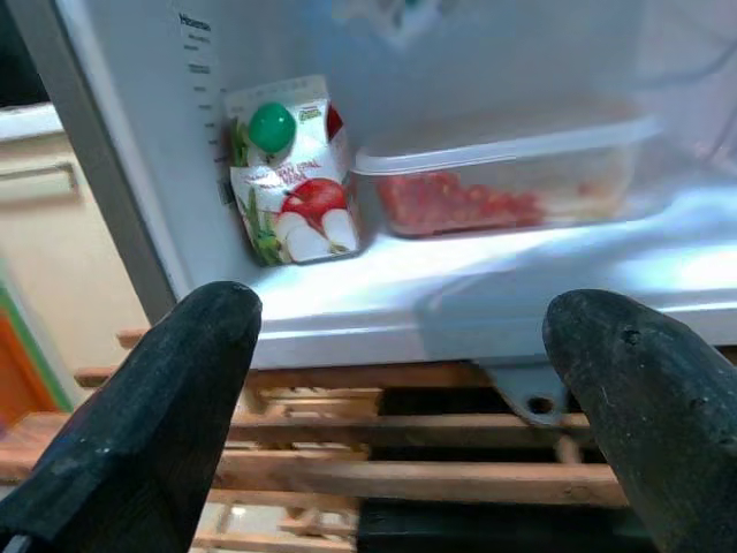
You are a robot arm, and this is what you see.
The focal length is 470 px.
Q: Compare the spot at pixel (630,176) with the spot at pixel (492,462): which one is closer to the camera?
A: spot at pixel (492,462)
Q: Depth check: which is nearer the camera, the spot at pixel (438,339) or the spot at pixel (243,119)?
A: spot at pixel (438,339)
Q: Camera-to-green cap near (272,127) range? Report lengths in centimeters. Digits only.
A: 26.6
Q: How far is the spot at pixel (438,339) away from the green cap near (272,127)? Report lengths in centimeters. Digits only.
A: 15.2
Q: the depth at the spot at pixel (423,23)? Report lengths in centimeters. Digits only.
A: 33.9
